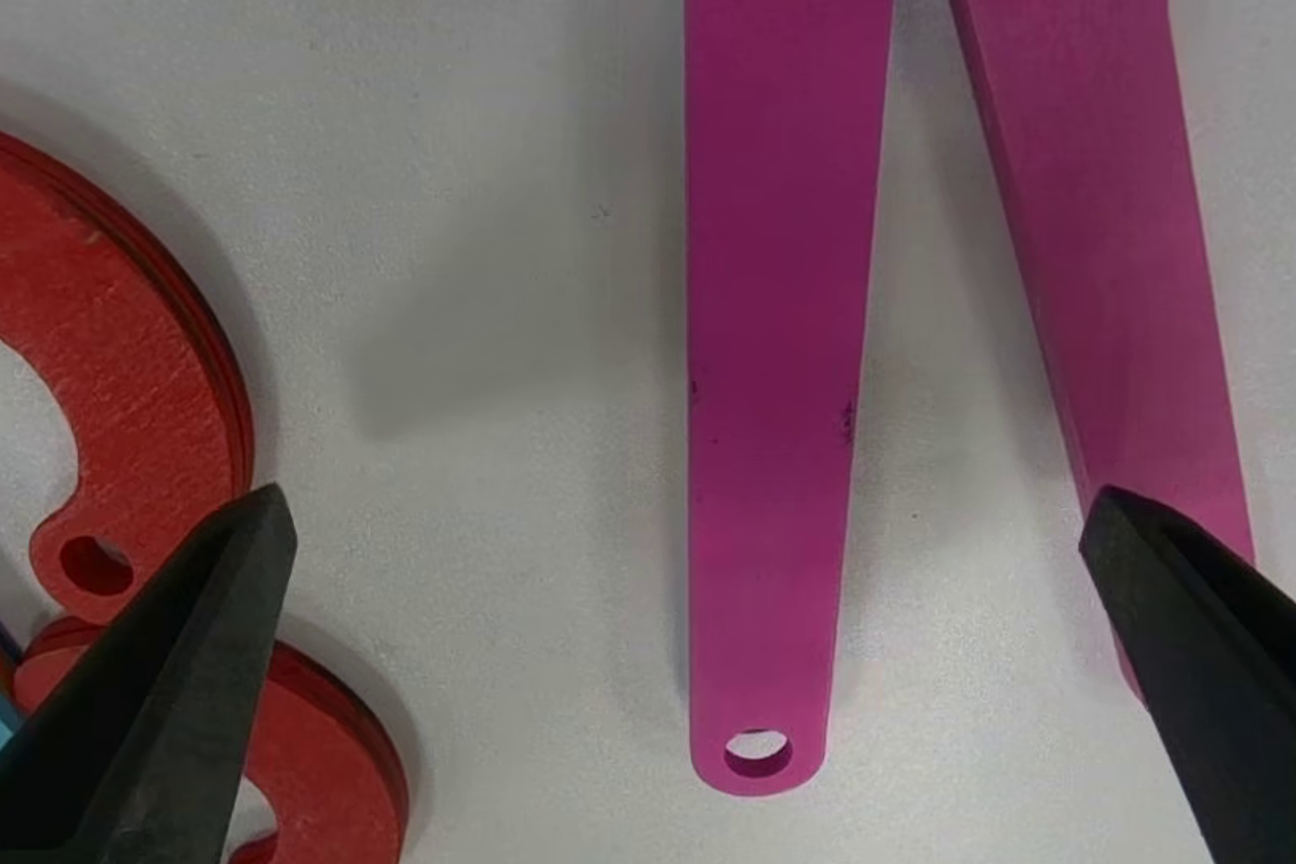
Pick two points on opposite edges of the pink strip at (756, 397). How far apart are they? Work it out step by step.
Actual size ≈ 1.9 cm
Endpoints: (691, 397), (855, 397)
Size in pixels = 855 − 691 = 164 px
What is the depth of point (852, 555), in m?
0.142
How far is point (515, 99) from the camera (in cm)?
11.1
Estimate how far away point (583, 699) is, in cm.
15.8
